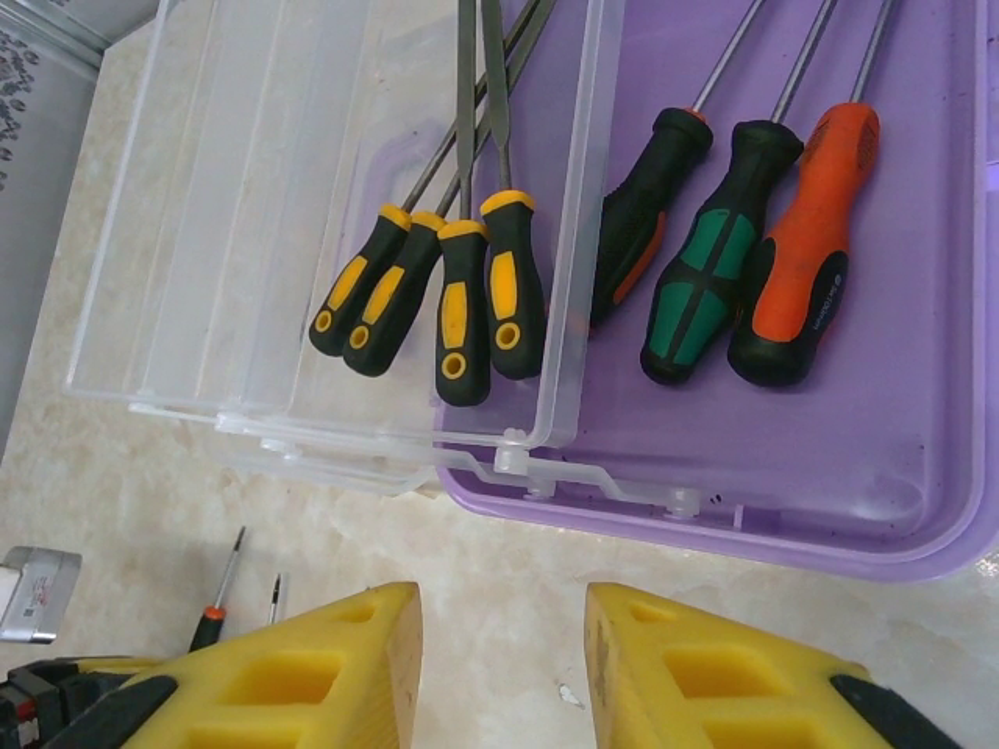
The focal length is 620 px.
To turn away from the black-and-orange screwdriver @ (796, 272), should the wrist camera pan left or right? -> left
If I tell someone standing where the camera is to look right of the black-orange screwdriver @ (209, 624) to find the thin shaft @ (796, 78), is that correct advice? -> yes
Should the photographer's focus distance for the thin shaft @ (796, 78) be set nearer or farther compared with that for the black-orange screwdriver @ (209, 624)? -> nearer
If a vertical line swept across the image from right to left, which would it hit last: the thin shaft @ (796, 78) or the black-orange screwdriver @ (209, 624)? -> the black-orange screwdriver
